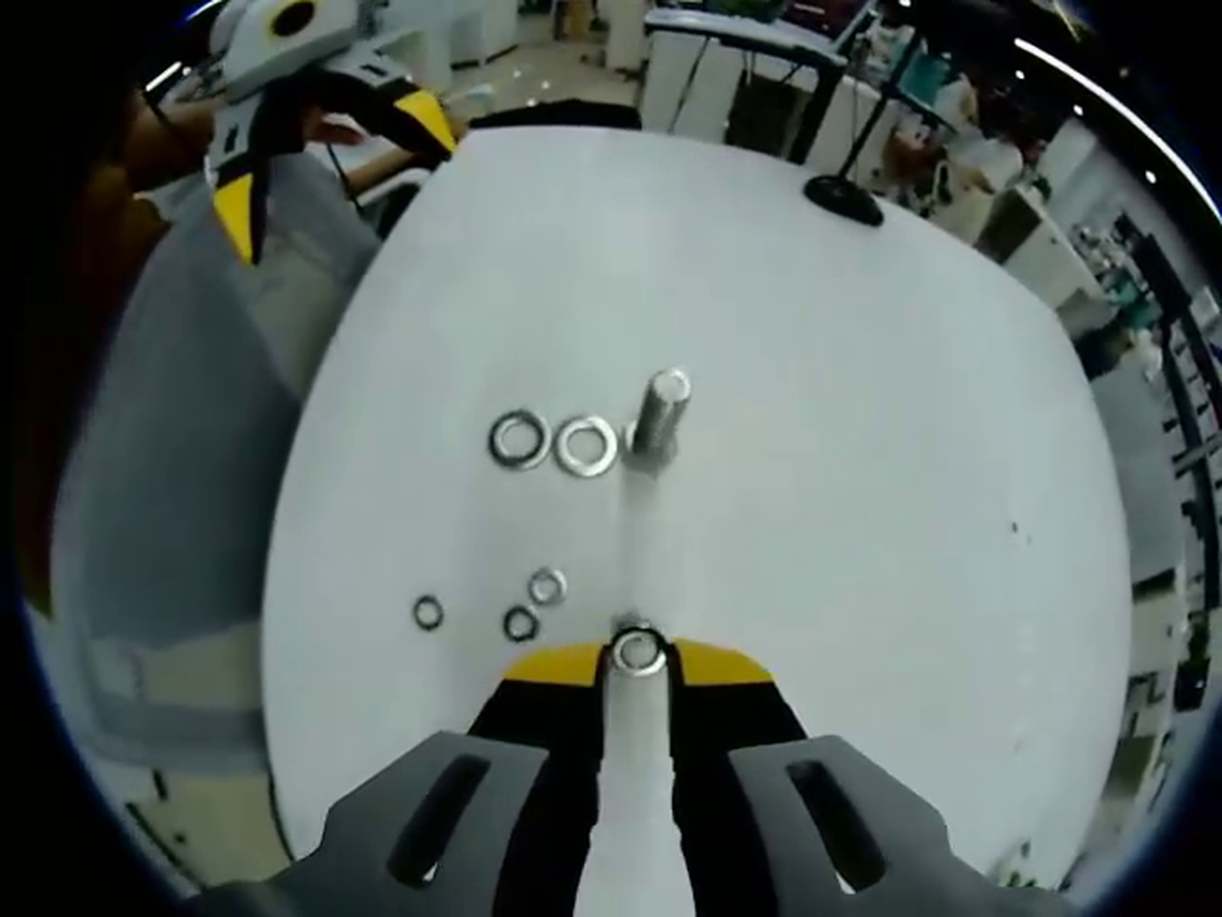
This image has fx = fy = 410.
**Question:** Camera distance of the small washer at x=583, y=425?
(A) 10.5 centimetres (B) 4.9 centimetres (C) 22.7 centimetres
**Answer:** (C) 22.7 centimetres

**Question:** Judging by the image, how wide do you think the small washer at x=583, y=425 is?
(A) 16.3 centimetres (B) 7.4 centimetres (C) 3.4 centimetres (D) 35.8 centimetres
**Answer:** (C) 3.4 centimetres

